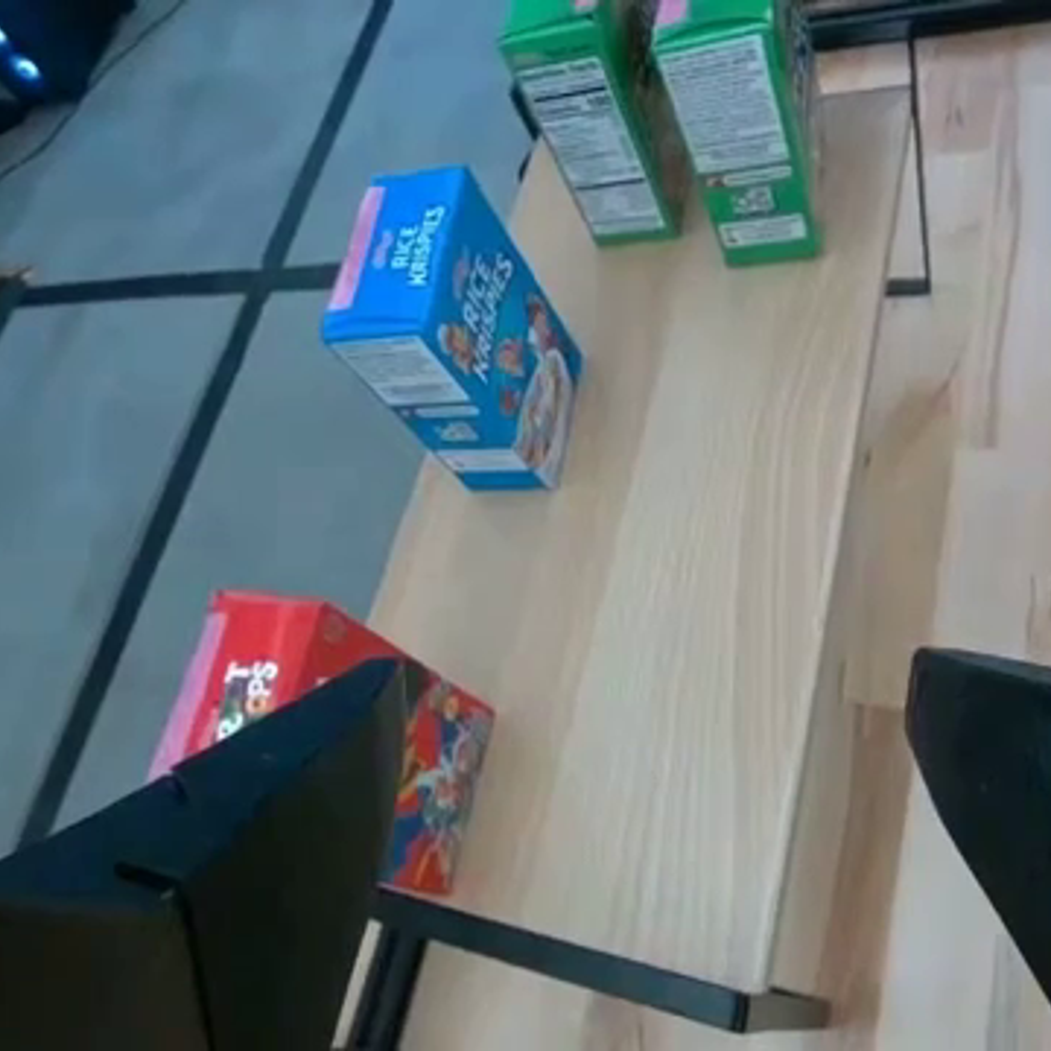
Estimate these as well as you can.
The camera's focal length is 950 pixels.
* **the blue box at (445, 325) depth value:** 32.8 cm
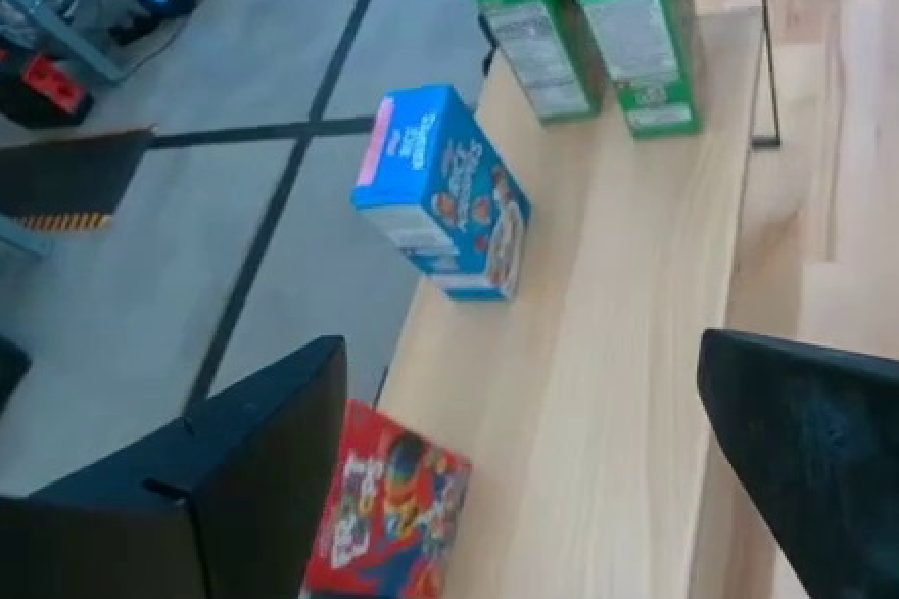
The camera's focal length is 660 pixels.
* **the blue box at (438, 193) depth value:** 33.3 cm
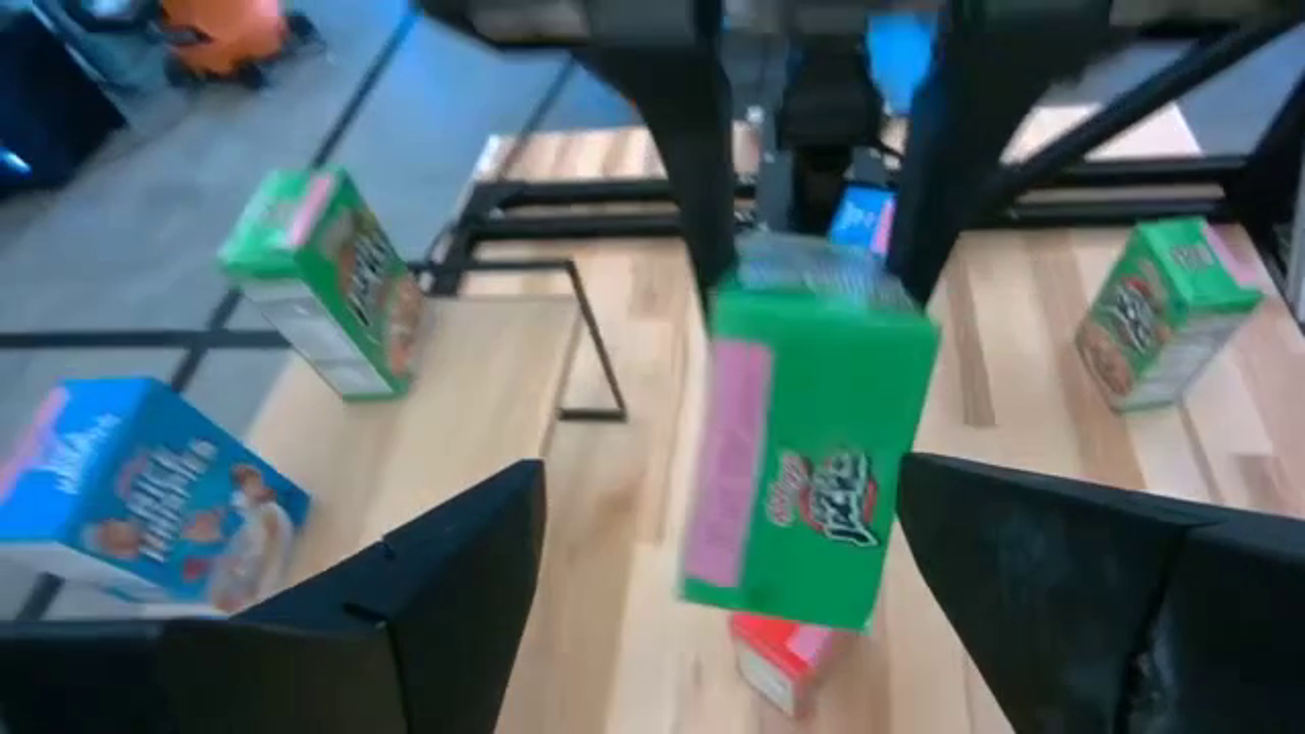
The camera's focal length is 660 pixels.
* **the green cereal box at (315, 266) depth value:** 33.0 cm
